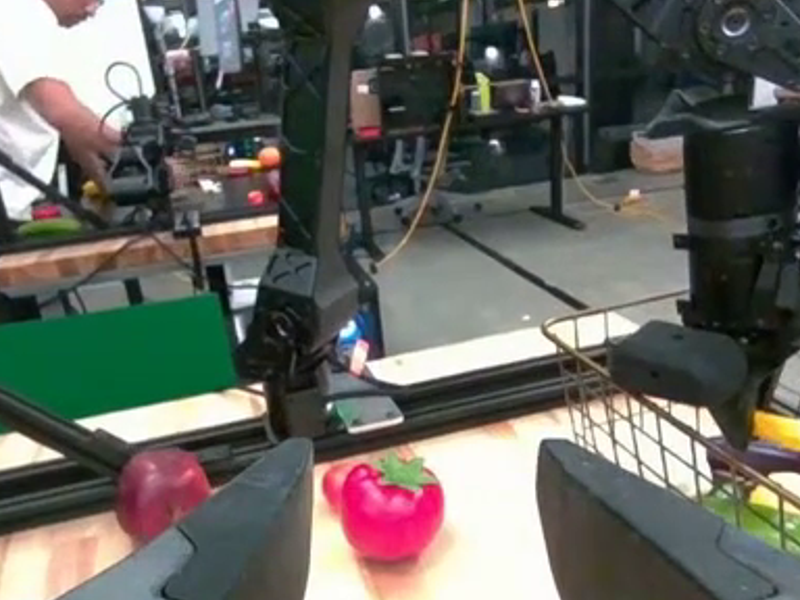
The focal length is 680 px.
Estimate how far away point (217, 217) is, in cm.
147.3
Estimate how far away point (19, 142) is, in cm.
152.4
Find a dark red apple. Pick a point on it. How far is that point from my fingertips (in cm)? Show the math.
Where the fingertips would meet: pixel (442, 475), depth ≈ 10.9 cm
Dark red apple: pixel (161, 482), depth ≈ 47.5 cm
Forward = object depth - fingertip depth = 47.5 - 10.9 = 36.6 cm
Right of the fingertips ≈ -16.1 cm
Down from the fingertips ≈ 6.8 cm
Distance = √(forward² + right² + down²) = √(36.6² + (-16.1)² + 6.8²) = 40.6 cm
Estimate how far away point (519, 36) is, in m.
3.94
